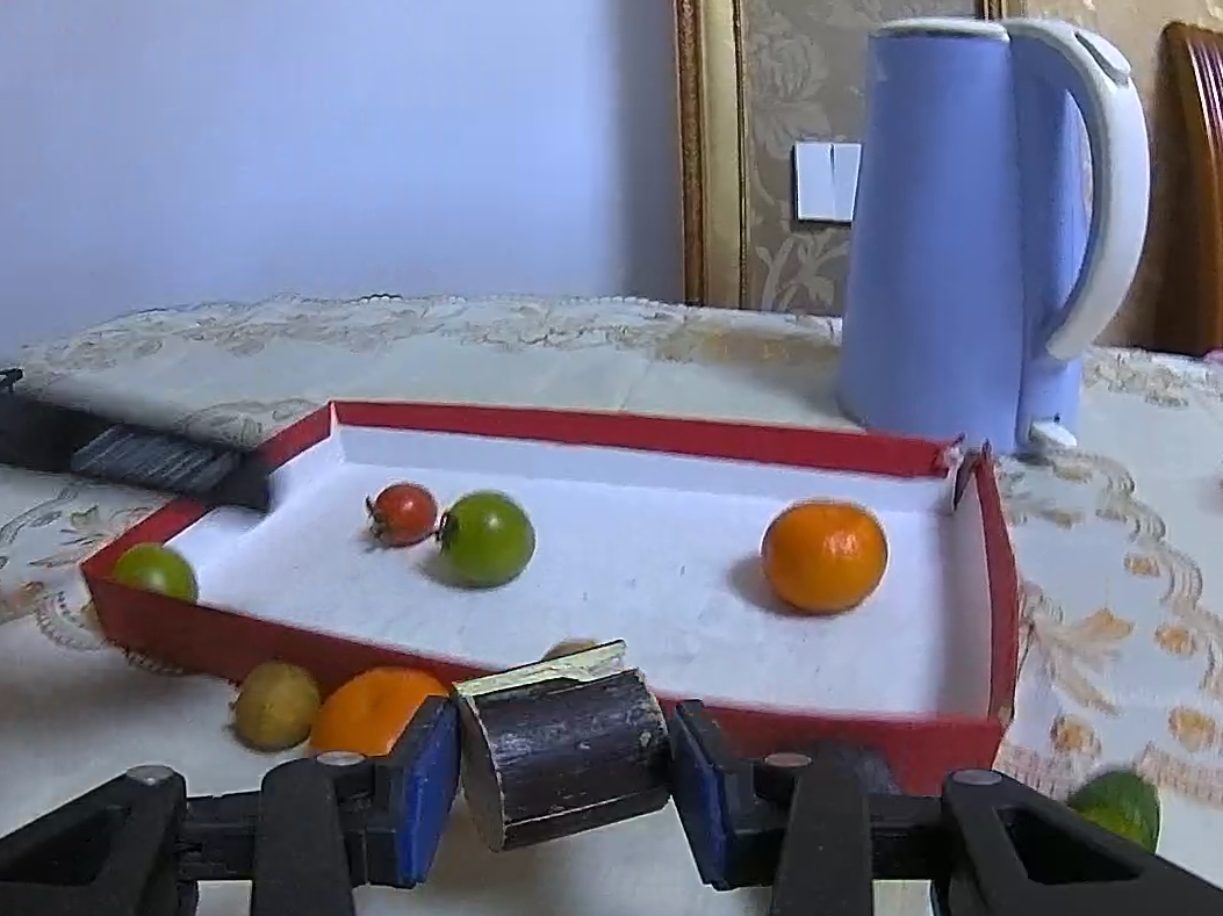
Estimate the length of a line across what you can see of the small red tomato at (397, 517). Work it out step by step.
Physical size: about 2.9 cm
Edges: (372, 530), (435, 499)
Apparent size = sqrt((435 - 372)^2 + (530 - 499)^2) = 70 px
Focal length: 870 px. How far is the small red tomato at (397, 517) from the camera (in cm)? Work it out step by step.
Depth = focal length * physical size / apparent size = 870 * 2.9 / 70 = 36.0 cm
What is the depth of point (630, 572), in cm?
33.4
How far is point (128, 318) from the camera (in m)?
0.899
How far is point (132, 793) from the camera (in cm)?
8.2
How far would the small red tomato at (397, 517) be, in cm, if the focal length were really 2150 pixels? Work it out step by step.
Depth = focal length * physical size / apparent size = 2150 * 2.9 / 70 = 89.1 cm
